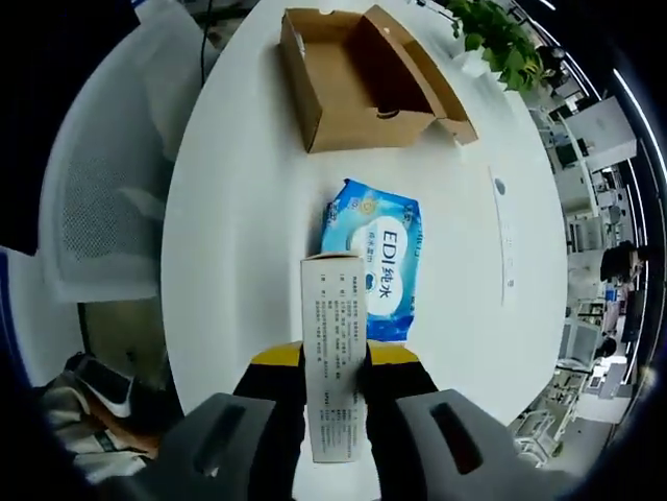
From where this photo was taken, how far away is the white carton at pixel <335, 349> in inches? Return JSON.
Answer: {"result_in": 3.4}
Which is farther from the spot the photo was taken from, the spot at pixel <388, 364> or the spot at pixel <478, 127>? Return JSON.
Answer: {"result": "spot at pixel <478, 127>"}
Give me the depth of the spot at pixel <300, 186>. Give it in inches. Return JSON.
Answer: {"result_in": 10.2}
Verify: the spot at pixel <510, 181> has smaller depth from the camera than the spot at pixel <162, 303>. Return JSON.
Answer: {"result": false}
Would the spot at pixel <276, 84> be more than 8 inches from the camera in this shot? Return JSON.
Answer: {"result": true}
Depth to the spot at pixel <439, 222>, please. Give it in inches. Return JSON.
Answer: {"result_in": 12.0}
